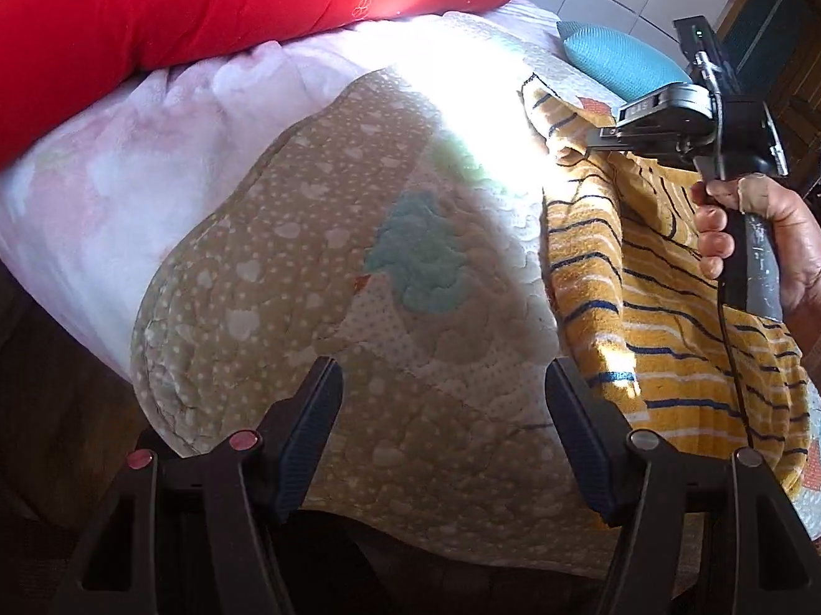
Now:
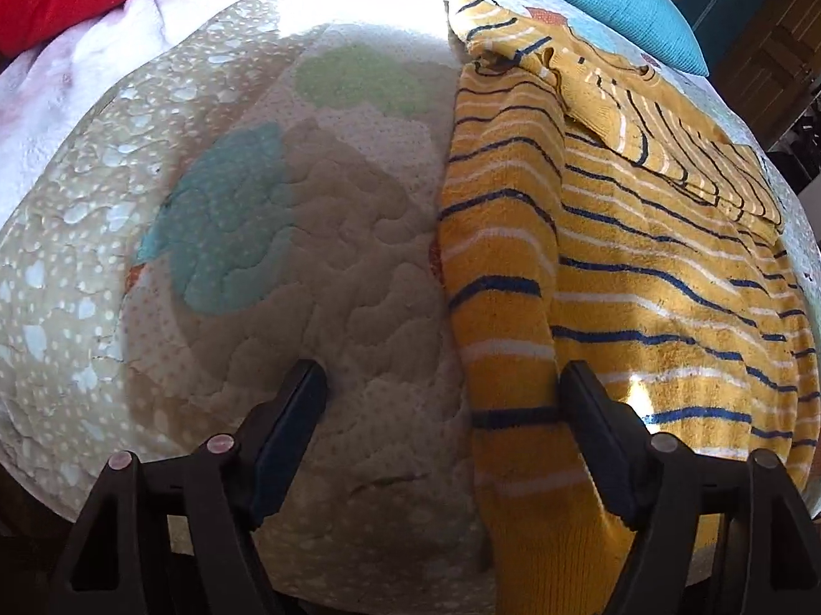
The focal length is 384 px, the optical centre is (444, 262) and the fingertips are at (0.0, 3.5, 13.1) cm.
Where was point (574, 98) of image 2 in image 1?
[625, 187]
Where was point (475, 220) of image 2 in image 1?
[578, 270]
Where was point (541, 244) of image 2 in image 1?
[615, 288]
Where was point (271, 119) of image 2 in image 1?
[428, 186]
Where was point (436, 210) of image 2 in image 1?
[547, 264]
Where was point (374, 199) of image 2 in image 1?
[509, 254]
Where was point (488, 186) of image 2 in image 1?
[583, 250]
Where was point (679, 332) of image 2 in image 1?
[696, 353]
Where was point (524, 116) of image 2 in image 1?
[598, 203]
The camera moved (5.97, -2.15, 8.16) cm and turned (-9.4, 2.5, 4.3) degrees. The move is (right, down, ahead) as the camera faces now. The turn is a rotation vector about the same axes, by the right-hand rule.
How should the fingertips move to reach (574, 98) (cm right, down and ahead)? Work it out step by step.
Match in image 1: (625, 187)
Lens distortion: too large to triangulate
Depth by eye ≈ 24.2 cm
Right of the camera ≈ 9.2 cm
Down from the camera ≈ -11.6 cm
Offset = (right, down, depth) − fingertips = (9.2, -11.6, 24.2) − (0.0, 3.5, 13.1) = (9.2, -15.1, 11.1) cm
Is that point where the fingertips would close? no
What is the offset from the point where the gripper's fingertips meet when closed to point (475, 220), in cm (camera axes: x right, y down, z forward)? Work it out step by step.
Match in image 1: (578, 270)
Lens distortion: too large to triangulate
Depth by eye ≈ 14.7 cm
Right of the camera = (x − centre x) × depth / focal length = (475 − 444) × 14.7 / 384 = 1.2 cm
Down from the camera = (y − centre y) × depth / focal length = (220 − 262) × 14.7 / 384 = -1.6 cm
Offset = (right, down, depth) − fingertips = (1.2, -1.6, 14.7) − (0.0, 3.5, 13.1) = (1.2, -5.1, 1.6) cm
Is that point where the fingertips would close? no
